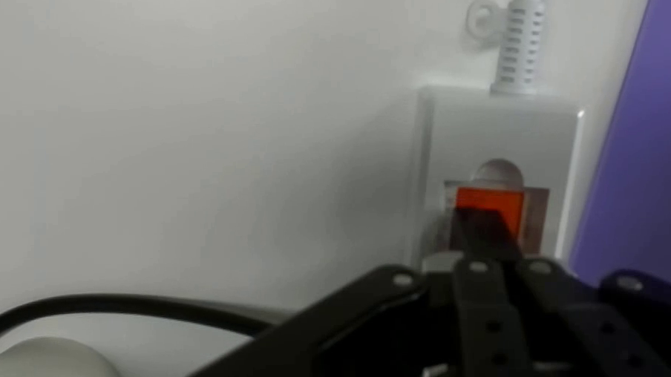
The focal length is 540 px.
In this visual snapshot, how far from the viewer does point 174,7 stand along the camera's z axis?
0.20 m

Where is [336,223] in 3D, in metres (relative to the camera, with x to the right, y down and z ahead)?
(0.001, 0.014, 0.217)

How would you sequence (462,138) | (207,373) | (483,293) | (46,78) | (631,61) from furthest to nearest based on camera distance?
(46,78)
(631,61)
(462,138)
(483,293)
(207,373)

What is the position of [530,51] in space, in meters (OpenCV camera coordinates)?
(0.064, -0.045, 0.173)

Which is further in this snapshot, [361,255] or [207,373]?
[361,255]

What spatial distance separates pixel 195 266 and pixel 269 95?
77mm

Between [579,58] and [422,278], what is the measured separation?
0.388ft

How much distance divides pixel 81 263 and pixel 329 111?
121mm

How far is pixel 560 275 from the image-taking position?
0.12 metres

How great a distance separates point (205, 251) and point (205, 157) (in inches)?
1.54

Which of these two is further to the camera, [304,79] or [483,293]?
[304,79]

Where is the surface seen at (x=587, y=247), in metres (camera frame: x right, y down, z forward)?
(0.100, 0.023, 0.209)

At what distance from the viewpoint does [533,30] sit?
171 mm

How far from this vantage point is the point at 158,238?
0.23m

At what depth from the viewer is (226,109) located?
0.21 metres

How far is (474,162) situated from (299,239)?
0.274 feet

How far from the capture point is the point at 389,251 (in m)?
0.22

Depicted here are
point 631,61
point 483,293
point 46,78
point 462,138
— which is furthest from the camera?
point 46,78

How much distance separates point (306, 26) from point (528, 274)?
4.81 inches

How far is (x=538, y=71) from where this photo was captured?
0.19m

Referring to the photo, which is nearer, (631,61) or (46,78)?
(631,61)

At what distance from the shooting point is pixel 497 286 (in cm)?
11.7

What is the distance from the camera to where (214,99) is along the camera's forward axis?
0.685ft
